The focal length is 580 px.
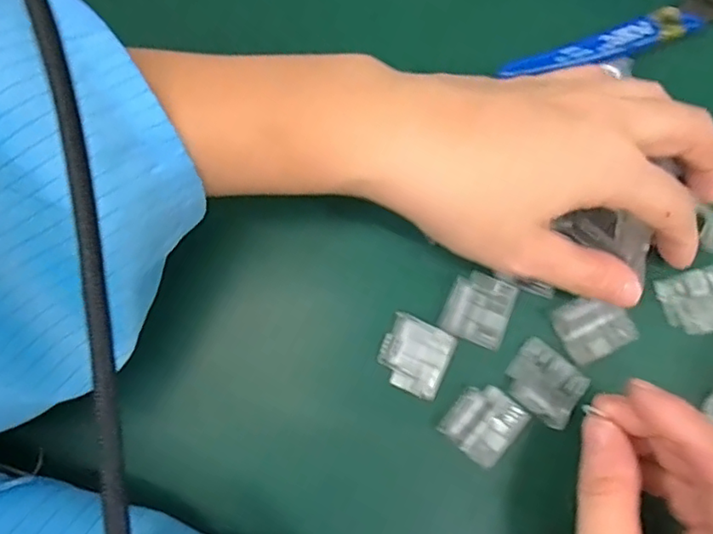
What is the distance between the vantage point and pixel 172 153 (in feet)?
0.596

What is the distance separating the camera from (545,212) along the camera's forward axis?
0.650 ft

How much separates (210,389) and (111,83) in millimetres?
140

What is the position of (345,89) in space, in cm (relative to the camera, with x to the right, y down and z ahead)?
(-0.4, -5.8, 19.0)

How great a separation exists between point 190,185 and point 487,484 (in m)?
0.174

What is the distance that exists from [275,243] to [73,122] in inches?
4.87

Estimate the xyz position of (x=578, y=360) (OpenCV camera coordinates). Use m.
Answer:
(0.093, 0.039, 0.244)

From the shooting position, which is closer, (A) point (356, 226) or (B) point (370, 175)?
(B) point (370, 175)

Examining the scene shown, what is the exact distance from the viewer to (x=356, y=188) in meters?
0.199

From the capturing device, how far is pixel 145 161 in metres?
0.179

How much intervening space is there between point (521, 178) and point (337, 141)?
0.063 m

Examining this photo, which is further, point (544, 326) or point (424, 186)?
point (544, 326)

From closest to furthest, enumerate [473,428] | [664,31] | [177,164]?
1. [177,164]
2. [473,428]
3. [664,31]

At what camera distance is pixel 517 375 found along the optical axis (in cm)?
24.3

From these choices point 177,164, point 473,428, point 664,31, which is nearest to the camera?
point 177,164

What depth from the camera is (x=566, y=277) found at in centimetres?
21.6

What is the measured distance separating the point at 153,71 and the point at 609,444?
0.198 m

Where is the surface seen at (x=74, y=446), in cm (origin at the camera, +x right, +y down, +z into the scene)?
(-10.9, 7.0, 22.6)

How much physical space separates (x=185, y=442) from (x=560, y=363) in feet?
0.542

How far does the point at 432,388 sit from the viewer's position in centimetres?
24.1

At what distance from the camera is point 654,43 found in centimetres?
25.9

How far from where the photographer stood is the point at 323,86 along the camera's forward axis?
19.0 centimetres

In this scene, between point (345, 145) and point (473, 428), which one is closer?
point (345, 145)
